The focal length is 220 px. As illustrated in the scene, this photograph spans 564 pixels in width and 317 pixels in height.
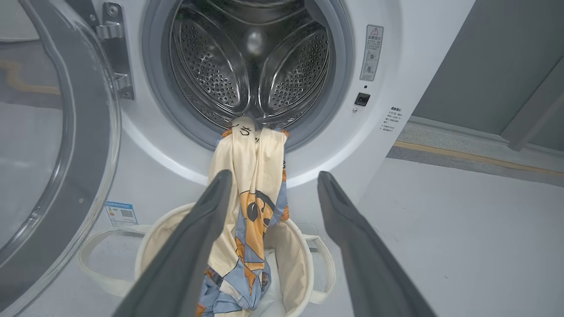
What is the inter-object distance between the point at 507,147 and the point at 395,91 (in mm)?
1764

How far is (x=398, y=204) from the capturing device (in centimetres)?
90.8

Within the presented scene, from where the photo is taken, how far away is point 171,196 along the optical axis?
19.07 inches

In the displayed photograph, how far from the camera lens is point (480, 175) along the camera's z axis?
1.26 metres

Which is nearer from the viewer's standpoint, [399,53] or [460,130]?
[399,53]

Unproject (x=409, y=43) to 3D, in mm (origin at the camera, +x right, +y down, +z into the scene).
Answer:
(190, -163, 315)

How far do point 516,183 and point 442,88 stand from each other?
749mm

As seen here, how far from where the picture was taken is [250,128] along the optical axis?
1.528 ft

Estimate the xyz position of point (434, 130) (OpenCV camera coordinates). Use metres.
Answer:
(0.972, -0.141, 1.356)

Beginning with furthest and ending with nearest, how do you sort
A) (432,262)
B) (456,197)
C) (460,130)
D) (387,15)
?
(460,130)
(456,197)
(432,262)
(387,15)

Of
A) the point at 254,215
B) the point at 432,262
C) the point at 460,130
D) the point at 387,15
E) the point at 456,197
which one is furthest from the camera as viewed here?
the point at 460,130

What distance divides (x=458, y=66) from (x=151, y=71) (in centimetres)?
161.0

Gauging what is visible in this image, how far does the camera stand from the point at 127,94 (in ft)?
1.12

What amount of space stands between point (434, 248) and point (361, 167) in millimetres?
582

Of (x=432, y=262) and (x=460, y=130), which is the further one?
(x=460, y=130)

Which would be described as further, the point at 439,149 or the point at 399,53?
the point at 439,149

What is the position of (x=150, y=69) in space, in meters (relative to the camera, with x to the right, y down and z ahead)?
(-0.202, -0.129, 0.327)

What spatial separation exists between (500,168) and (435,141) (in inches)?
19.35

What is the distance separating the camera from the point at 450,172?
120.2 cm

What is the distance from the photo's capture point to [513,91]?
1329mm

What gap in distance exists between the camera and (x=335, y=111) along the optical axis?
0.40 metres

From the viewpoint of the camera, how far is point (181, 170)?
0.45m

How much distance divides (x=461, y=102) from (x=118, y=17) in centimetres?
181.6
